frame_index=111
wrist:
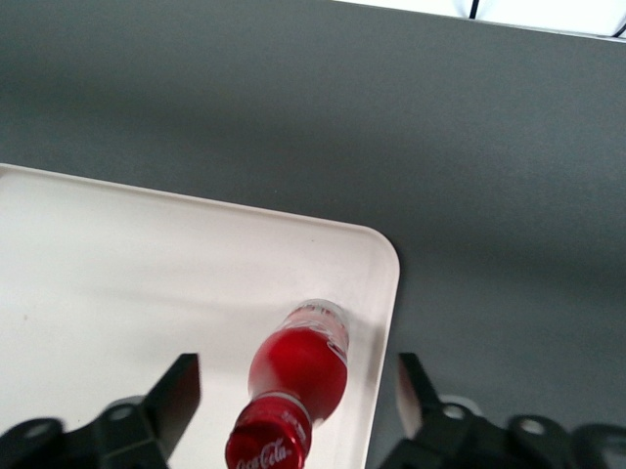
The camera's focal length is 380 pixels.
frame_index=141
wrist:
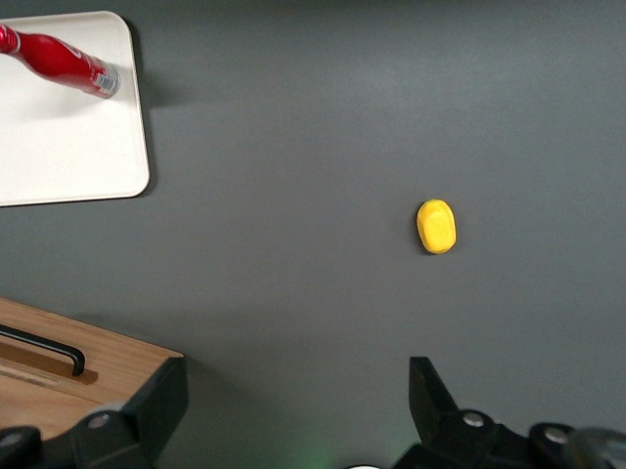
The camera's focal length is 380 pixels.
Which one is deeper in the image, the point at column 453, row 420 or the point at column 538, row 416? the point at column 538, row 416
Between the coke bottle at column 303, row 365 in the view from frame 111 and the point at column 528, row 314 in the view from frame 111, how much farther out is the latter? 11.1 centimeters
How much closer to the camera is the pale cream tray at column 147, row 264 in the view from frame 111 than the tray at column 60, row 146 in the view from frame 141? 25.0 centimeters
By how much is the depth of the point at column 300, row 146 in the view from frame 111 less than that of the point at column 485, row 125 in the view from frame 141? 23.8 centimeters
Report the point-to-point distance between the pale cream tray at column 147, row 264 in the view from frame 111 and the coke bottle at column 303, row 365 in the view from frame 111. 19.3 centimeters
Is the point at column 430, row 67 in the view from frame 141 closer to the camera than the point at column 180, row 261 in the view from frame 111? no
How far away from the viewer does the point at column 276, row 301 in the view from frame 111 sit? 30.9 centimeters
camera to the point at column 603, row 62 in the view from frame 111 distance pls 30.3 centimeters
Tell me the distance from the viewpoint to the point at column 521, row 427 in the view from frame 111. 9.2 centimeters
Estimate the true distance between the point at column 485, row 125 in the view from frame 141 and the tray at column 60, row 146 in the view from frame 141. 63.9 centimeters
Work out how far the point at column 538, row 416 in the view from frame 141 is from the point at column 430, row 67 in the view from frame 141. 58.9 centimeters
